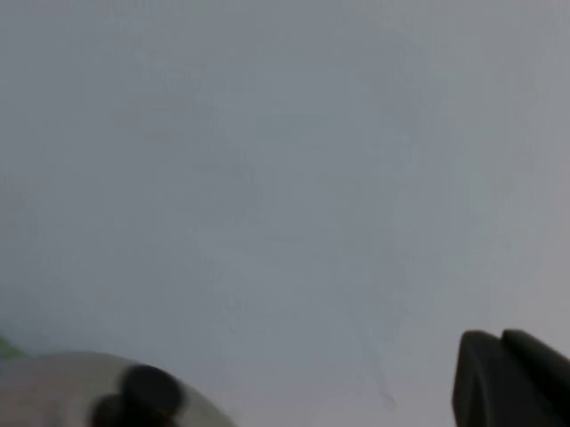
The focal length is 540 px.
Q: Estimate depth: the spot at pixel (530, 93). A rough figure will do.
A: I'd say 345 millimeters.
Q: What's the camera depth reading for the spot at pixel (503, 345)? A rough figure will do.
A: It's about 107 millimeters away.
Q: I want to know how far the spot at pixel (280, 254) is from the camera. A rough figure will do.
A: 480 millimeters from the camera.
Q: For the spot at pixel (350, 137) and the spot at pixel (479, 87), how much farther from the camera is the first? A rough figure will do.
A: The spot at pixel (350, 137) is 64 millimeters farther back.
